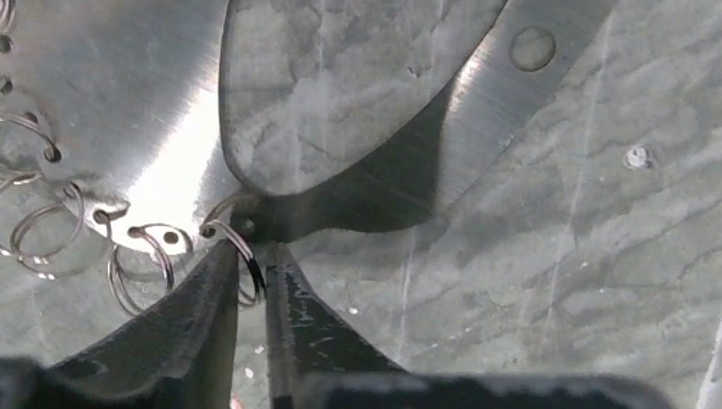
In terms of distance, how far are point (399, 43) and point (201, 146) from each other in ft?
0.17

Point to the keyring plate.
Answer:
(130,18)

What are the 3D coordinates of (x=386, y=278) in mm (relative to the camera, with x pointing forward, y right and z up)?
(158, 6, -18)

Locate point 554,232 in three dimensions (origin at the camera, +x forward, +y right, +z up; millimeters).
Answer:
(152, 44, -6)

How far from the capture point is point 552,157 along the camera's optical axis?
0.472 ft

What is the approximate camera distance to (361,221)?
0.15 metres

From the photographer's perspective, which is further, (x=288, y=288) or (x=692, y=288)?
(x=692, y=288)

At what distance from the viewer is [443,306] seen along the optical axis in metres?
0.16

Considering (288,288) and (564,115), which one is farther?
(564,115)

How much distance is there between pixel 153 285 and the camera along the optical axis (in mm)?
160

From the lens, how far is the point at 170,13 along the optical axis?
128 mm

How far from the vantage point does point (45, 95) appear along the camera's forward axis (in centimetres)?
13.6

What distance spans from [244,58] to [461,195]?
0.06 meters

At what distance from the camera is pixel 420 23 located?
13.0 cm

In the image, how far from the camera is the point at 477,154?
0.14m

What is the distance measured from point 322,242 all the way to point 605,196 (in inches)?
2.58

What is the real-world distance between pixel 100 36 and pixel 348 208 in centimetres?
6.9
